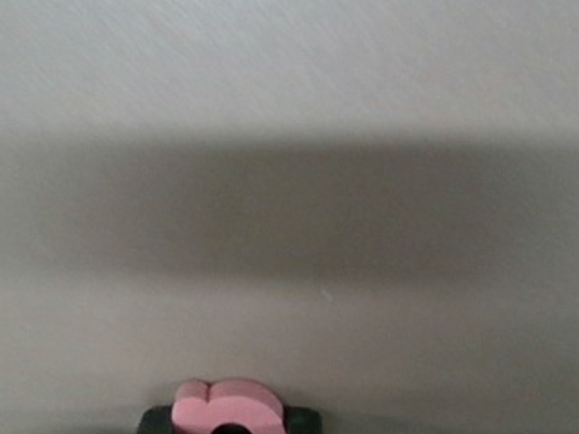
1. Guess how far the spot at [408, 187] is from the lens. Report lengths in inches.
5.8
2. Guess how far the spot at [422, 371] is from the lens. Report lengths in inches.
6.2
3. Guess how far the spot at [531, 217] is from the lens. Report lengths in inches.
5.9
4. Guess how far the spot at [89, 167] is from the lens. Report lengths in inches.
5.8
